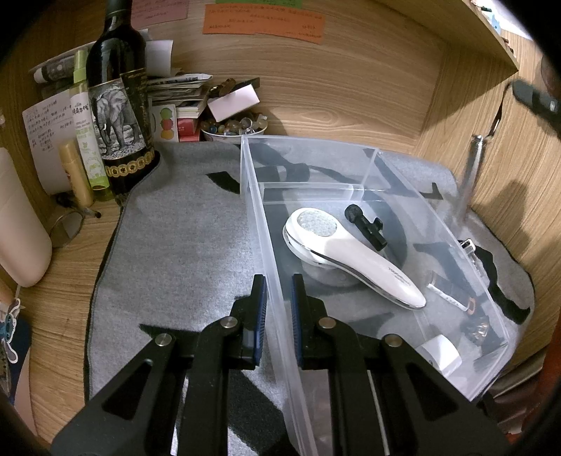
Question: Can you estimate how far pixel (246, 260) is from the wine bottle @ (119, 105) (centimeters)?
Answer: 19.9 cm

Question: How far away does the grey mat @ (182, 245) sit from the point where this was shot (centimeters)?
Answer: 18.7 cm

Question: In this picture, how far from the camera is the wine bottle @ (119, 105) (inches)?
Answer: 5.5 in

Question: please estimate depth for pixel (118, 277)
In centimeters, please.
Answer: 15.0 cm

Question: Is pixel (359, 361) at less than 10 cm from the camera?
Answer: Yes

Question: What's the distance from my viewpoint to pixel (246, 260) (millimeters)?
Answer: 187 mm

